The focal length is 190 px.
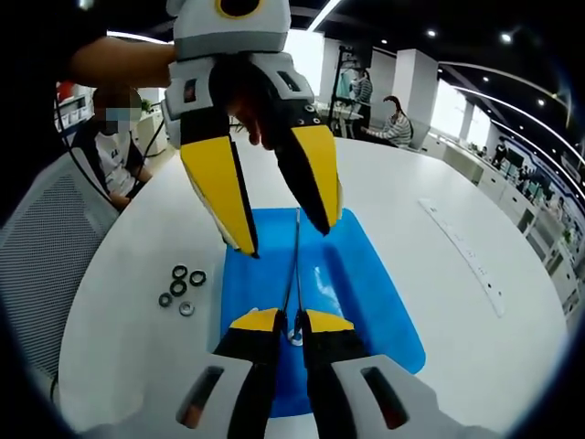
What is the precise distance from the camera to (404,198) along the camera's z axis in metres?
0.353

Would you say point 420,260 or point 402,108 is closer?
point 420,260

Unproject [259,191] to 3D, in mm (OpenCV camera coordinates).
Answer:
(-57, -54, 314)

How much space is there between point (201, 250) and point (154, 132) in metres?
3.349

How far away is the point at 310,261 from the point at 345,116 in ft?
6.999

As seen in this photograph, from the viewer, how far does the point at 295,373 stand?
0.374ft

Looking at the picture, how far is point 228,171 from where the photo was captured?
0.069 m

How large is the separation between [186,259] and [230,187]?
164mm

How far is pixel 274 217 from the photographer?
0.188 meters

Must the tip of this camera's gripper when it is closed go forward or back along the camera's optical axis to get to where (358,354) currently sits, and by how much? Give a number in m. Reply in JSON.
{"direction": "back", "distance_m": 0.065}

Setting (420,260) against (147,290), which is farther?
(420,260)

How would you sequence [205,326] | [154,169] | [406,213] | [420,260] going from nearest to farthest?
[205,326], [420,260], [406,213], [154,169]

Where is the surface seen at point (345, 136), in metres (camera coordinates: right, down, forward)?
(0.629, -1.046, 2.089)

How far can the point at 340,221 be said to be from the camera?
200mm

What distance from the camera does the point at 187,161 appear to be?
65 mm

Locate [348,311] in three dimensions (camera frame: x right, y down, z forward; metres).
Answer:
(0.050, 0.079, 0.158)

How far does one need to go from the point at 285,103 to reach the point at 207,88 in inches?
1.63

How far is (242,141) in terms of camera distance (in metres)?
0.548

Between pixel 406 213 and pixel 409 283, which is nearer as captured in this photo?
pixel 409 283

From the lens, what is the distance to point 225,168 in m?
0.068

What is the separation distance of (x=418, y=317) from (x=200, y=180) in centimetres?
21.9

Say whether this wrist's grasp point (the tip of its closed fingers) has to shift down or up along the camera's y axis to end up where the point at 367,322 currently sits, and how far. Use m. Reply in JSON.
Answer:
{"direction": "down", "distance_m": 0.023}

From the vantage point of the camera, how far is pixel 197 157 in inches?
2.59

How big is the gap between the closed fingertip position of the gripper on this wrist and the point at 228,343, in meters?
0.068

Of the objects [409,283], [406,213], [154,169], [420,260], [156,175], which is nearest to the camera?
[409,283]

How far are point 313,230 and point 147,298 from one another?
0.632ft

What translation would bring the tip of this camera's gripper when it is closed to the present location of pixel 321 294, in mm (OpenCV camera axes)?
(22, 5, 48)
